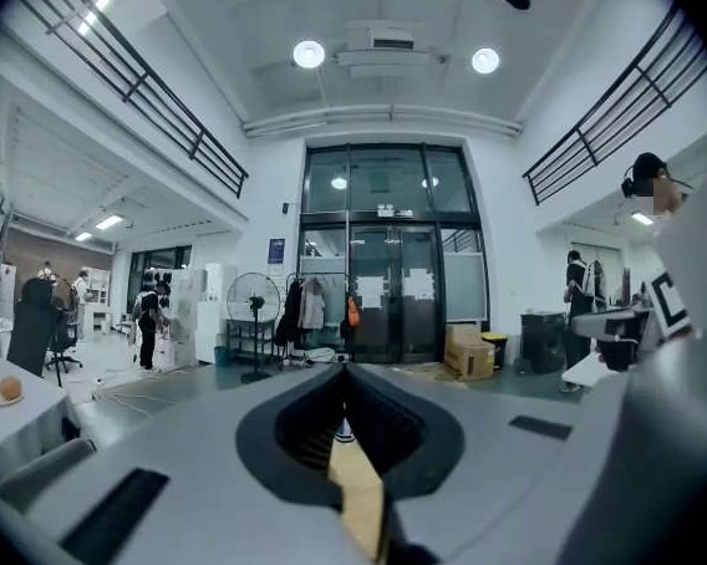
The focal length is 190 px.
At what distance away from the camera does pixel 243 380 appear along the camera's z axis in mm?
2109

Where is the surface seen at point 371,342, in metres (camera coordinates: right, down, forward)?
(0.325, 1.079, 3.269)

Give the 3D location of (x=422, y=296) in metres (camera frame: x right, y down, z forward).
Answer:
(1.249, 0.265, 3.296)

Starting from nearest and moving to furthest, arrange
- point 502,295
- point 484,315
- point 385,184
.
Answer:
1. point 502,295
2. point 484,315
3. point 385,184

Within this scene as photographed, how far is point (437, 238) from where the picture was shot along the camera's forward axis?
3.34 metres

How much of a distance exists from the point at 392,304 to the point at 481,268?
75.56 inches

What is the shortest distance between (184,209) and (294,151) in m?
2.50

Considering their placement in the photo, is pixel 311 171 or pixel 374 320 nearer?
pixel 374 320

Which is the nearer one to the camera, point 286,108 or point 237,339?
point 237,339

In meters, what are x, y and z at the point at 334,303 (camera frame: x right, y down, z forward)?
(-0.340, 0.366, 3.288)

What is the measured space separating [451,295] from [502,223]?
5.582ft

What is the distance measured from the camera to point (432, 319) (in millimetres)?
3238

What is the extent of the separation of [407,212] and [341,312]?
7.413 ft

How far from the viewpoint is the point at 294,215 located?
3.21m

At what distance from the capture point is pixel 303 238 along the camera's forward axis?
354.1cm

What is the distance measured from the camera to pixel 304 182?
362.2cm

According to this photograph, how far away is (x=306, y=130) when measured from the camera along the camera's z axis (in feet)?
11.17

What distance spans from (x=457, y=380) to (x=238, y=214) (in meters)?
4.48

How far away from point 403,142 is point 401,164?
624 millimetres

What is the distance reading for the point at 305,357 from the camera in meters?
2.84

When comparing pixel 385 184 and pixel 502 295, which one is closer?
pixel 502 295

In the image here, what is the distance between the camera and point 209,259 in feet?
10.61

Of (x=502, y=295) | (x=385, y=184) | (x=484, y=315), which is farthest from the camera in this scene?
(x=385, y=184)
